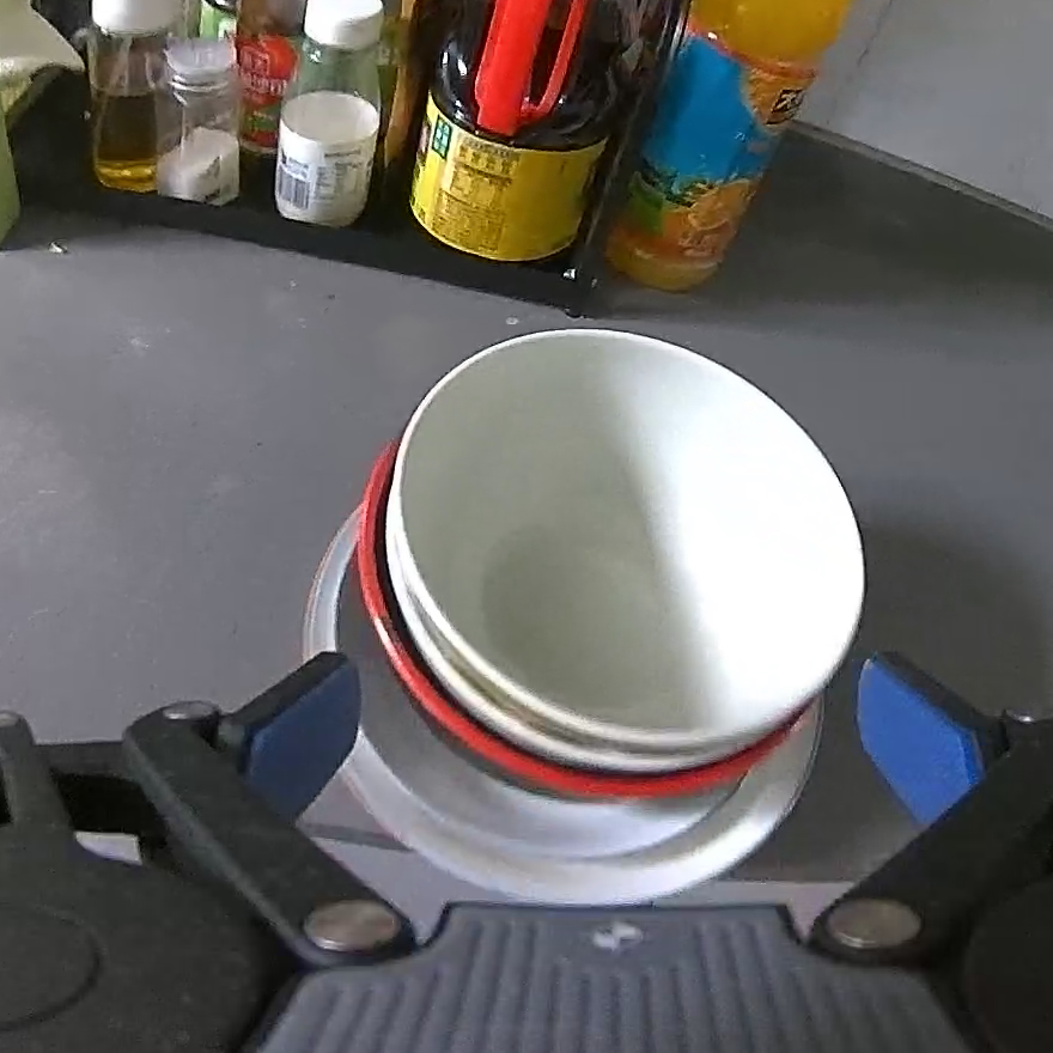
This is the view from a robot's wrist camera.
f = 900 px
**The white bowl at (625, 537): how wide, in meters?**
0.155 meters

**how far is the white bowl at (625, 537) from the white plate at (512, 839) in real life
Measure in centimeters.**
12.6 centimeters

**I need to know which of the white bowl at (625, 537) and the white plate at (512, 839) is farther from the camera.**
the white bowl

